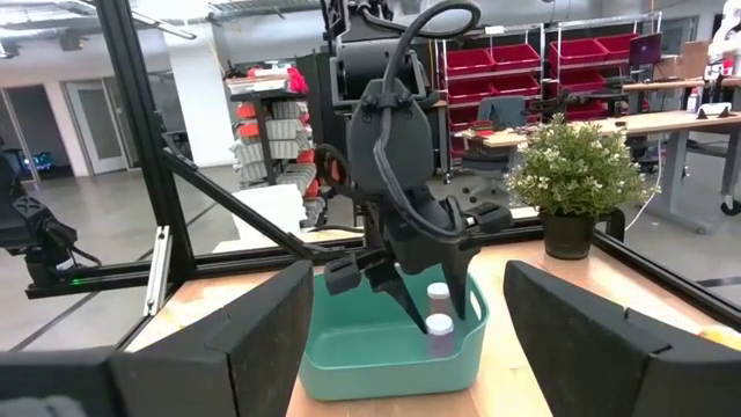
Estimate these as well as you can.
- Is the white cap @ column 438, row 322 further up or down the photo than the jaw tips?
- In the photo, the white cap @ column 438, row 322 appears further down.
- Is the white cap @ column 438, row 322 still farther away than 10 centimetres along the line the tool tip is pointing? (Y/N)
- Y
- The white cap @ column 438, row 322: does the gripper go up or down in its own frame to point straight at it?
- Shift down.
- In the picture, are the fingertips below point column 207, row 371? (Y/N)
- N.
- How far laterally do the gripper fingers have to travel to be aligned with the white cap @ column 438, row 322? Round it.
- It's 5 centimetres to the right.
